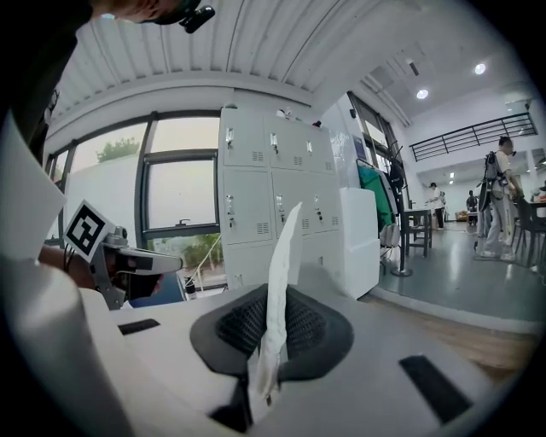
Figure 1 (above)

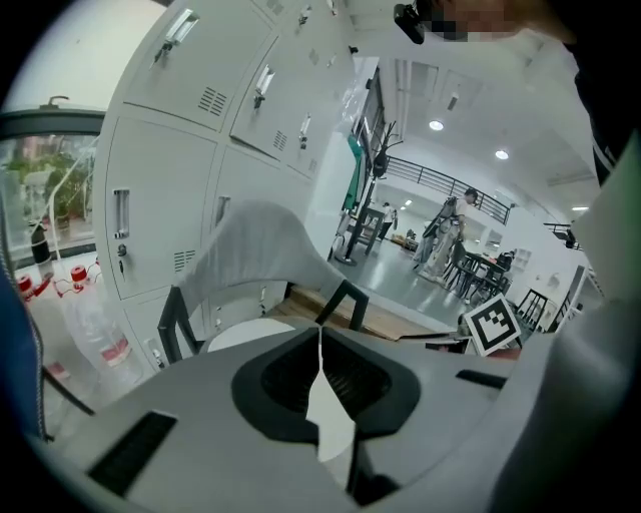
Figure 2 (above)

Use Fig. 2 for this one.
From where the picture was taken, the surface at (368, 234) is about 8.2ft away.
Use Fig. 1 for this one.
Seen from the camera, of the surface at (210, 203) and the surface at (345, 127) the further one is the surface at (345, 127).
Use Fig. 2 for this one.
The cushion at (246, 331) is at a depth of 1.3ft.
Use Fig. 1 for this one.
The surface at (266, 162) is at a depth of 2.6ft.
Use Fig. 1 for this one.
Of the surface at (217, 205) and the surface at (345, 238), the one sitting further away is the surface at (217, 205).
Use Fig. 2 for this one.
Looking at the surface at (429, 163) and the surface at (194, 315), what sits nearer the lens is the surface at (194, 315).
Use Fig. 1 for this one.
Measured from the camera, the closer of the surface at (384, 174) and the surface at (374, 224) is the surface at (374, 224).
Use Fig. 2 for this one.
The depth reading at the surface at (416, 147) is 14.4ft.
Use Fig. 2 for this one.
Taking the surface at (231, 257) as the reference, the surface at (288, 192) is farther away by 0.9ft.
